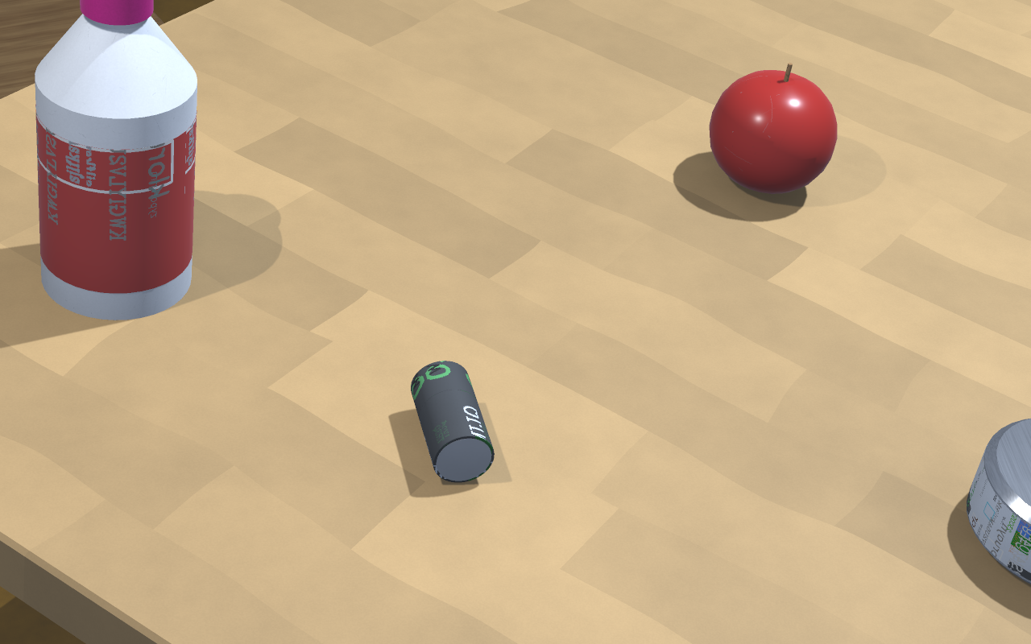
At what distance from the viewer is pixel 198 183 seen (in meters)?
0.895

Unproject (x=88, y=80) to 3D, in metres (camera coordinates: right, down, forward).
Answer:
(-0.177, -0.100, 0.735)

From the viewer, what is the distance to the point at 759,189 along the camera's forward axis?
94.4 centimetres

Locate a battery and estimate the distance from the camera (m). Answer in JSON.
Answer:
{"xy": [452, 422], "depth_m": 0.734}

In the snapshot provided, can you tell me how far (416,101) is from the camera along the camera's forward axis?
0.990 metres

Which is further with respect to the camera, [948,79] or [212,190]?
[948,79]

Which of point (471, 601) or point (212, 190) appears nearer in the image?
point (471, 601)

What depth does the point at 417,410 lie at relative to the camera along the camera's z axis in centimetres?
75.7

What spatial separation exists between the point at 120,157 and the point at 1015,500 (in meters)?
0.399

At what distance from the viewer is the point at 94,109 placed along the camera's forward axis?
0.735 metres

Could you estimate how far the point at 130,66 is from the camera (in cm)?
73.7

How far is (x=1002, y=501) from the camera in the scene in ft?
2.405

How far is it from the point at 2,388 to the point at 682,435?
0.294 m

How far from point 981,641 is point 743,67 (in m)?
0.464

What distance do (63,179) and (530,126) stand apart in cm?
30.6

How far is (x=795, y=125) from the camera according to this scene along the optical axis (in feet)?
3.015

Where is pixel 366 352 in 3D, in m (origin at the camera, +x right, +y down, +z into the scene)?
(-0.068, 0.014, 0.804)

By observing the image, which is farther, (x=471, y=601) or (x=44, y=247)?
(x=44, y=247)
